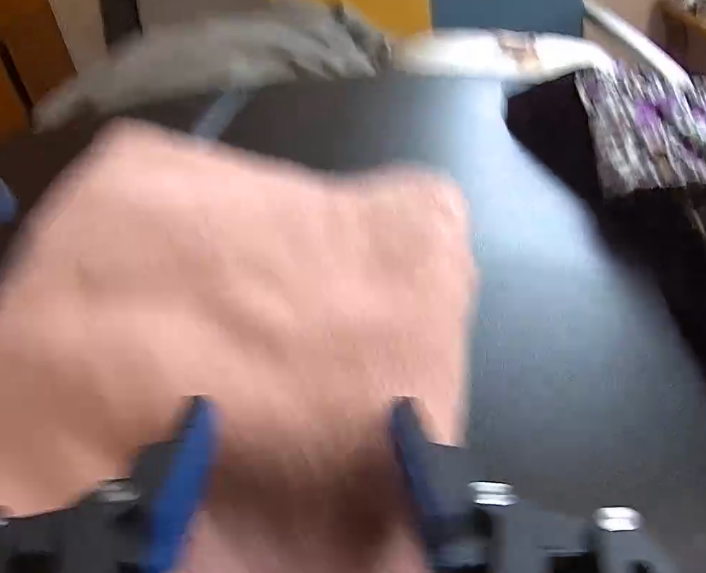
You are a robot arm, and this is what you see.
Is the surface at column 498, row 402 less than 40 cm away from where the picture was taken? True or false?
true
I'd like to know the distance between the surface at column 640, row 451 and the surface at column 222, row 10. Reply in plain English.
Estimated: 117.2 cm.
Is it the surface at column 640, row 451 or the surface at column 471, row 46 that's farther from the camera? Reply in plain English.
That would be the surface at column 471, row 46.
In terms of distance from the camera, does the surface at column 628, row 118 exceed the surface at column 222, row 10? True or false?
false
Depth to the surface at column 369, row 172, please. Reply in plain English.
36.2 cm, roughly.
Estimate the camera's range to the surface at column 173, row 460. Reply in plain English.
That's 8.5 cm.
